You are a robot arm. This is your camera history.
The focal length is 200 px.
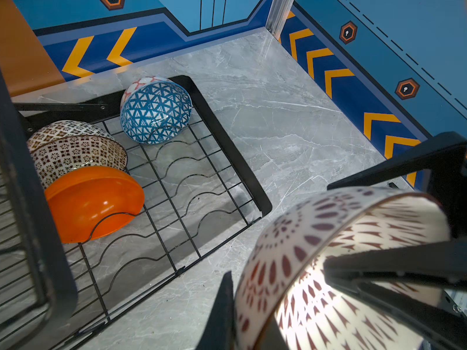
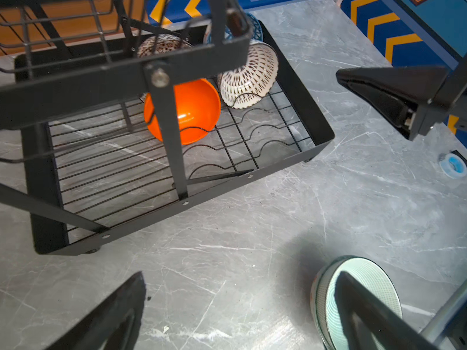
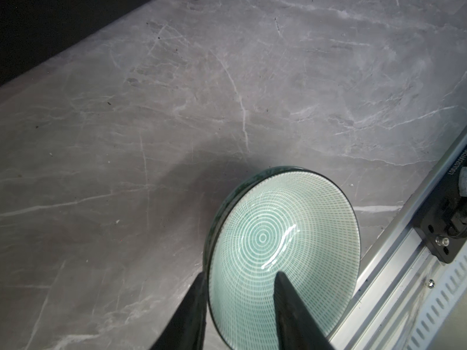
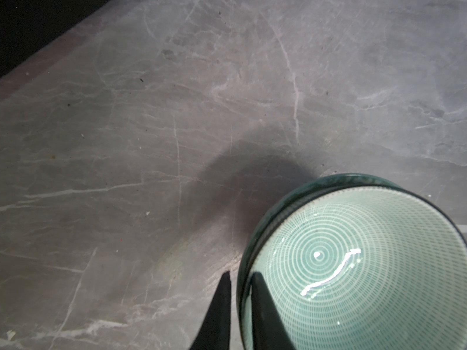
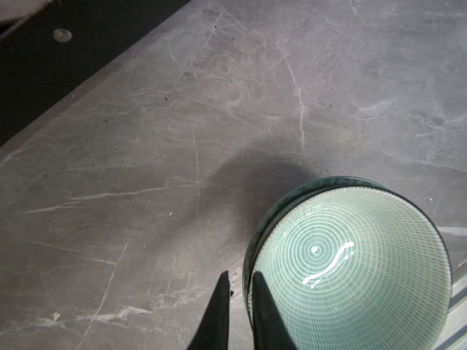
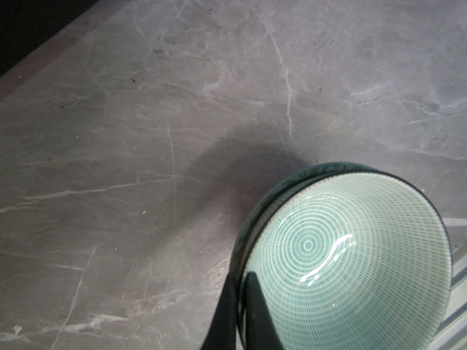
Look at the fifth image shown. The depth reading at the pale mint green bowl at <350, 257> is 14.5 centimeters.
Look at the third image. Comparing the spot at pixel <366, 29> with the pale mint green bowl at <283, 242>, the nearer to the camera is the pale mint green bowl at <283, 242>.
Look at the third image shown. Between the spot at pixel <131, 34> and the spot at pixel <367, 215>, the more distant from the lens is the spot at pixel <367, 215>.
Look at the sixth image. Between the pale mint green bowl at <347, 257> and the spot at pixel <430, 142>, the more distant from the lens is the spot at pixel <430, 142>.
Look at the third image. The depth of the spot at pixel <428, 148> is 23.4 centimeters.
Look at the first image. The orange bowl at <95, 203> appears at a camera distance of 27.8 centimeters.
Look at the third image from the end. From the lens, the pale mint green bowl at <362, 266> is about 12.3 centimeters away.
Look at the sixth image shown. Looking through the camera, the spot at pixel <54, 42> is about 14.0 centimeters away.
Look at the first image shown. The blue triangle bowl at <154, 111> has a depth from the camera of 37.0 centimeters.
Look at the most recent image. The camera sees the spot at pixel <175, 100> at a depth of 14.8 centimeters.
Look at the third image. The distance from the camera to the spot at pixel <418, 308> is 22.8 centimeters.
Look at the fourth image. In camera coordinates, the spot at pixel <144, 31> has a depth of 14.2 centimeters.
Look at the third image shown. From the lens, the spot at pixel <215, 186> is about 18.5 centimeters away.
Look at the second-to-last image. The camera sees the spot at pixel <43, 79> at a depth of 12.6 centimeters.
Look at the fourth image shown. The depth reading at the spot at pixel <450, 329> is 8.9 centimeters.
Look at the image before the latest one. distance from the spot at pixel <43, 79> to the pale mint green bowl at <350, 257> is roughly 23.8 centimeters
